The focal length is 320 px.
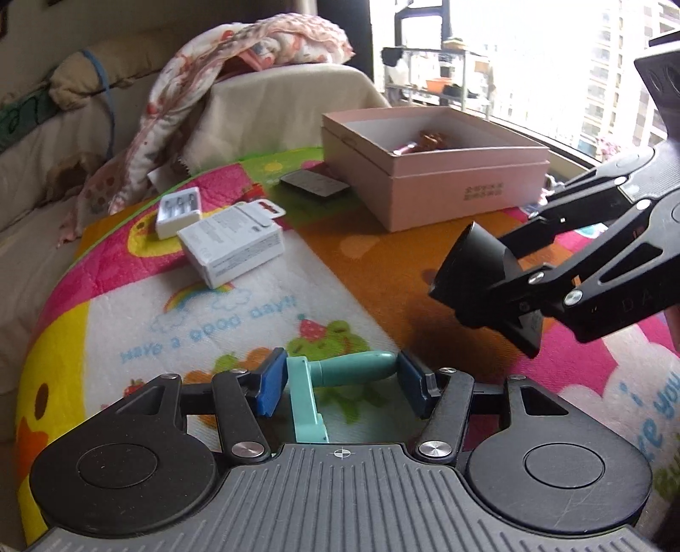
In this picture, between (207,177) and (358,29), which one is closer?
(207,177)

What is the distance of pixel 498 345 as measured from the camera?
0.171 m

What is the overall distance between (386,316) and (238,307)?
0.097 meters

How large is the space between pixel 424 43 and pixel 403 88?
0.609m

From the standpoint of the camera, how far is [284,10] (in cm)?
58.9

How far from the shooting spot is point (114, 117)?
2.324 ft

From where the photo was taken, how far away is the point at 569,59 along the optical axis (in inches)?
54.25

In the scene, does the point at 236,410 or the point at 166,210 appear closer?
the point at 236,410

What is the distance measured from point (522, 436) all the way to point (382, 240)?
8.27 inches

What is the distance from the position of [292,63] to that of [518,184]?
0.428m

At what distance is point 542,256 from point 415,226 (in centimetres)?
11.7

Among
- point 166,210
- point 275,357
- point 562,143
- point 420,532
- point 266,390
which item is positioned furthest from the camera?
point 562,143

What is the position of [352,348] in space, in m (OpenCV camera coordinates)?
(0.006, 0.039, 0.179)

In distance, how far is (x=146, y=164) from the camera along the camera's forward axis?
40.8cm

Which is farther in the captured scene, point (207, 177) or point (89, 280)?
point (207, 177)

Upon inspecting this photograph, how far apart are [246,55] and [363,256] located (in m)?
0.397

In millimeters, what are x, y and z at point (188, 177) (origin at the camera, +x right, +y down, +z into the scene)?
(-222, -150, 406)

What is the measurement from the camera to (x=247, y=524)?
0.128 ft

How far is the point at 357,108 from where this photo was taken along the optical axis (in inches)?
18.64

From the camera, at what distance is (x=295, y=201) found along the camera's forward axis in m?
0.320

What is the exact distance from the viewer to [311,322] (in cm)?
19.5

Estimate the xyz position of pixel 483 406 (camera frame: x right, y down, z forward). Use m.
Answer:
(0.044, 0.039, 0.086)

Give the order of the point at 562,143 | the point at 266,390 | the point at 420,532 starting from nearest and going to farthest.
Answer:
the point at 420,532 → the point at 266,390 → the point at 562,143
